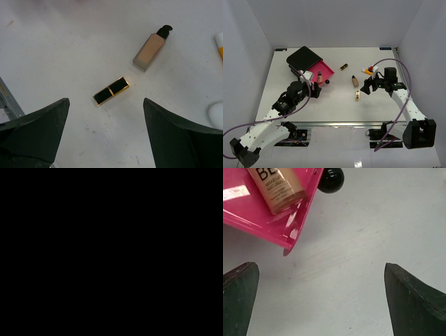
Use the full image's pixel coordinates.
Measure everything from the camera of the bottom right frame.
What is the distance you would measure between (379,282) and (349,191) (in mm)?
137

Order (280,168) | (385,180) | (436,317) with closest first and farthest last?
(436,317) → (280,168) → (385,180)

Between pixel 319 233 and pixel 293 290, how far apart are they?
3.32 inches

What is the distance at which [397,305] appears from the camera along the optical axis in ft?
0.406

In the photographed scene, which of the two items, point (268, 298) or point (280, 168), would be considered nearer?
point (280, 168)

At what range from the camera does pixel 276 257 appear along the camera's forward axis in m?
0.354

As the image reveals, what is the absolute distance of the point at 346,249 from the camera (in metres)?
0.370

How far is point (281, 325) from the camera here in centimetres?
33.5

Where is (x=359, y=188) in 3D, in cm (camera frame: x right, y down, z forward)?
(3.8, -9.4, 39.6)

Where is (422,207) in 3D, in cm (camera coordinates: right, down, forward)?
(13.2, -6.6, 40.3)

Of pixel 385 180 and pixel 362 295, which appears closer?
pixel 362 295

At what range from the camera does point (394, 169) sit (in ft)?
1.351

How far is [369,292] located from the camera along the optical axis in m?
0.361

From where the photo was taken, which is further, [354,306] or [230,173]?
[354,306]

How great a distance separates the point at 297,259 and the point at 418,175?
22.9 cm

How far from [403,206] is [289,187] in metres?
0.217

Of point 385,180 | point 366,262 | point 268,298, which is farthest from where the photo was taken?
point 385,180

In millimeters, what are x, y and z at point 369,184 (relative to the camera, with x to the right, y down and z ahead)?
(52, -100, 399)

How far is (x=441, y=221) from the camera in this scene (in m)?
0.402

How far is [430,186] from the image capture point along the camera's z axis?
0.413 m

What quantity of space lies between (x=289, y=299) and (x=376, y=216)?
16.8 centimetres

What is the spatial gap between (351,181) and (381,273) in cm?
14.1

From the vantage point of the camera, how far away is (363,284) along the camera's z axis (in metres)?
0.362
